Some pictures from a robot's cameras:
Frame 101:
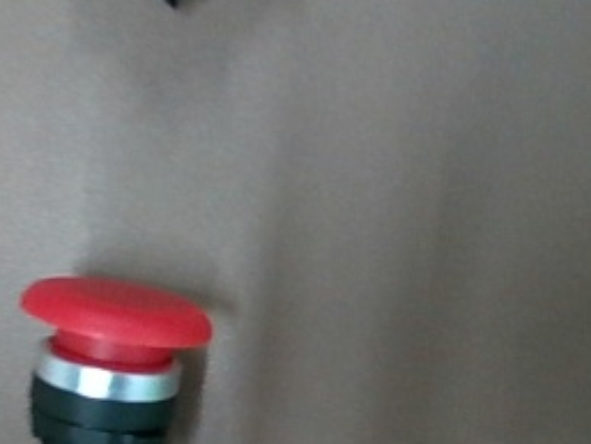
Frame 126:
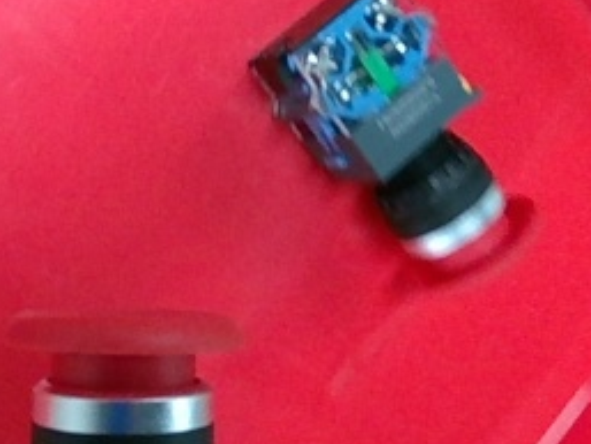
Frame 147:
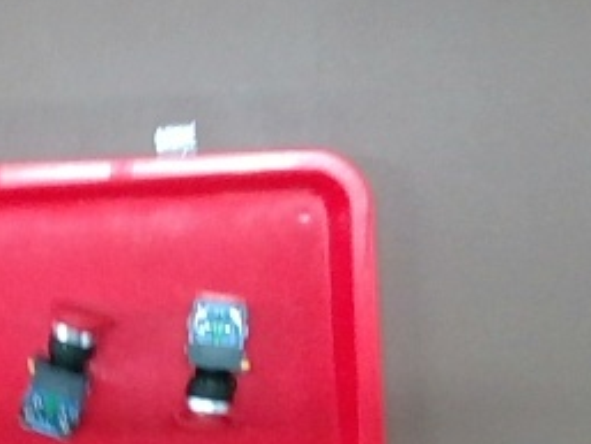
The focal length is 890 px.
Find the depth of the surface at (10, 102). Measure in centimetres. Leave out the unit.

54.8

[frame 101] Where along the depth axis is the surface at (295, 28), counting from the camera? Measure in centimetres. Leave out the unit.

20.6

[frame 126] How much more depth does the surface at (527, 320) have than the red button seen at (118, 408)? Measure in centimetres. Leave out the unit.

15.1

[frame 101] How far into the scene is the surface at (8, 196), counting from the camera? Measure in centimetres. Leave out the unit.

20.1

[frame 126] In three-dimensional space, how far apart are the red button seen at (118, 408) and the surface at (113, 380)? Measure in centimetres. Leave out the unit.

0.6

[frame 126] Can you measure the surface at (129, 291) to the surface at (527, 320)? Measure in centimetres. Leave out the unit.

12.6

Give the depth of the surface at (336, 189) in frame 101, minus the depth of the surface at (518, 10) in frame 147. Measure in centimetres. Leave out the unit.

-37.8

